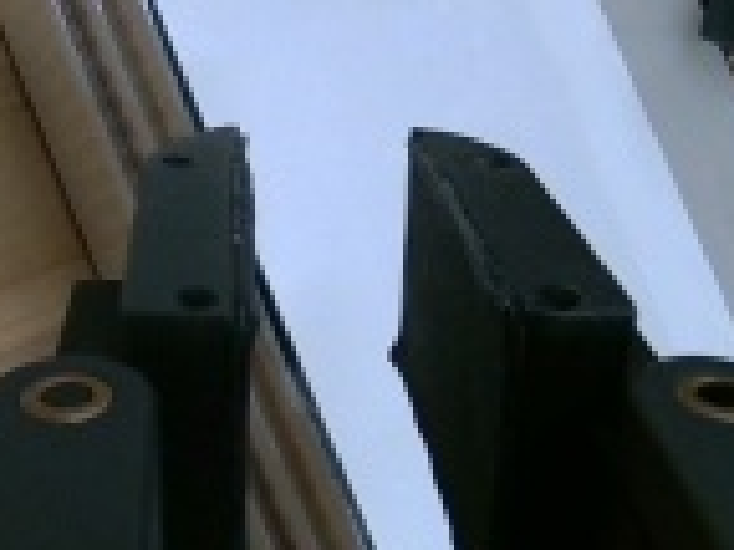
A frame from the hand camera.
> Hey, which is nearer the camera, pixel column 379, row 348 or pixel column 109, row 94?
Pixel column 109, row 94
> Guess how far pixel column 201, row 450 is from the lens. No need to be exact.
7cm
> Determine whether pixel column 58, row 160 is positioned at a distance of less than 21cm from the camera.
Yes
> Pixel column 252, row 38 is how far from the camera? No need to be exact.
16cm
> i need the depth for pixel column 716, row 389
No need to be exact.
7cm
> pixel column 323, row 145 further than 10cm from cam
Yes
